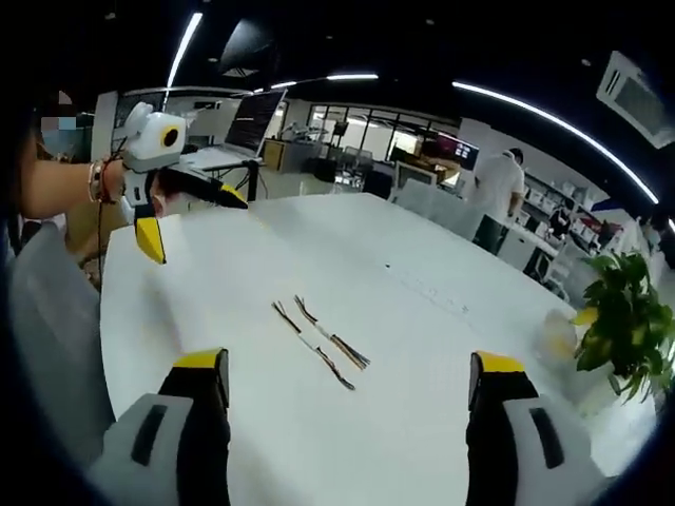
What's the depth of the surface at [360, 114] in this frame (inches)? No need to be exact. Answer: Roughly 215 in
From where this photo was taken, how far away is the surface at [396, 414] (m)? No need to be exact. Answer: Roughly 0.21 m
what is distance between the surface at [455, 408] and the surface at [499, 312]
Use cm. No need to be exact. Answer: Roughly 34 cm
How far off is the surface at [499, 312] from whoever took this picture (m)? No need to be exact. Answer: Roughly 0.45 m
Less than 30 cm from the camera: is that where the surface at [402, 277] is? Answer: No
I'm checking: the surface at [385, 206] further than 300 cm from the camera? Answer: No
